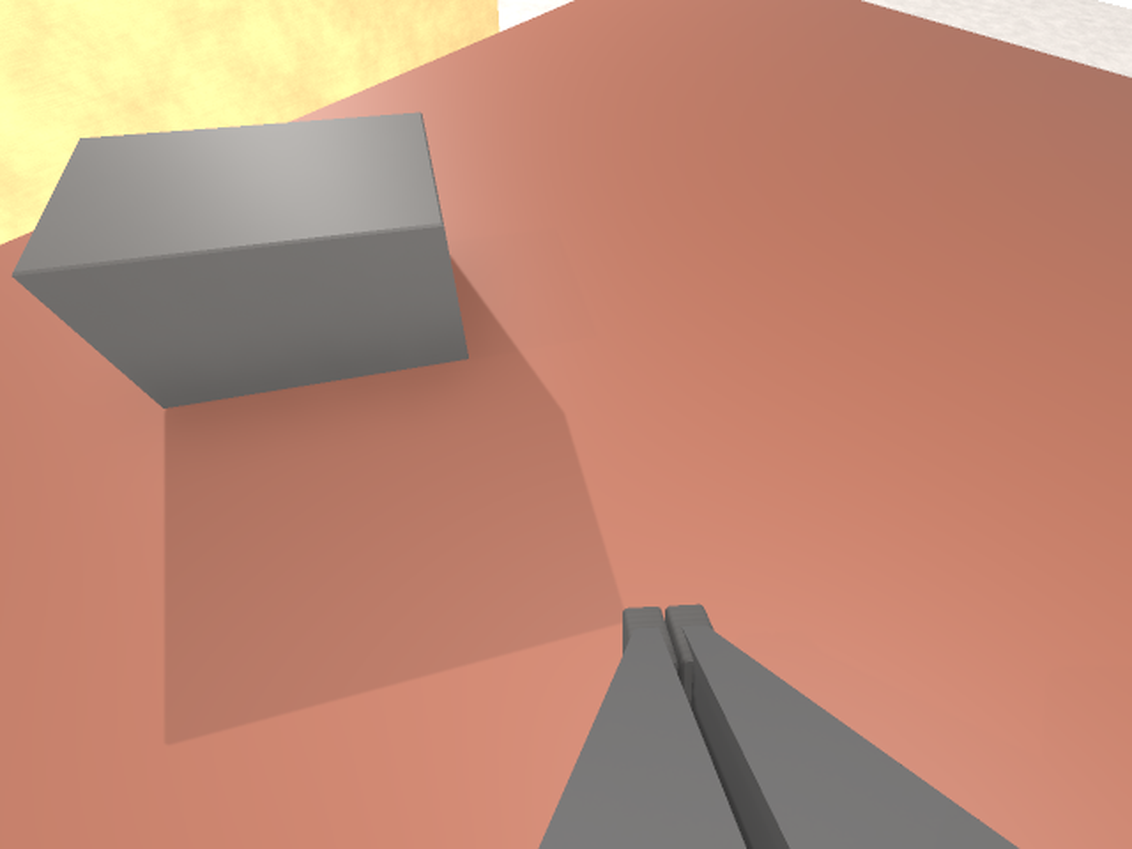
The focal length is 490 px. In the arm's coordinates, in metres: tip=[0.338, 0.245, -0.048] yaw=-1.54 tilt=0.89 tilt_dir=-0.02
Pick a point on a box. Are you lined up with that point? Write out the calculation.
Box: at (252, 255)
Going straight down, the gripper lands at: (632, 658)
Error right in the picture ~ -0.126 m
Error up in the picture ~ 0.120 m
Picture right, in the arm's axes = (cos(yaw), sin(yaw)) = (cos(-1.54), sin(-1.54)) = (0.031, -1.000)
Picture up, in the arm's axes = (-sin(yaw), cos(yaw)) = (1.000, 0.031)
Move = error right * picture right + error up * picture up = -0.126 * (0.031, -1.000) + 0.120 * (1.000, 0.031) = (0.116, 0.130) m
New position = tip + move = (0.338, 0.245) + (0.116, 0.130) = (0.454, 0.375) m
Length of the move = sqrt(0.116**2 + 0.130**2) = 0.174 m
Lined up (within 0.02 m)? 0.174 >= 0.02, so no
